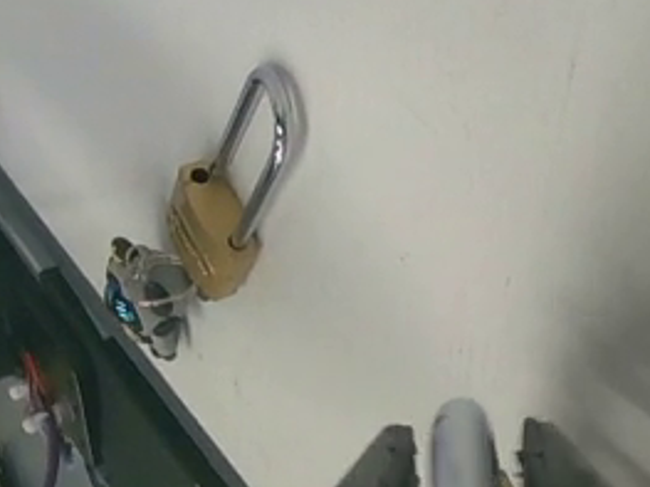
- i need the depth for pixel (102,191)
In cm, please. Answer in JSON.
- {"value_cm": 36.6}
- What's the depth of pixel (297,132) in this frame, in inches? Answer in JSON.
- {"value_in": 8.7}
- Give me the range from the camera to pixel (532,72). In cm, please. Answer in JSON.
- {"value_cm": 14.7}
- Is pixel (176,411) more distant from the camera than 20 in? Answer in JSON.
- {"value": false}
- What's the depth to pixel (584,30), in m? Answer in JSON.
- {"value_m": 0.136}
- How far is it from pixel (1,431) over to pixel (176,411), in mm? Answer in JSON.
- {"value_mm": 457}
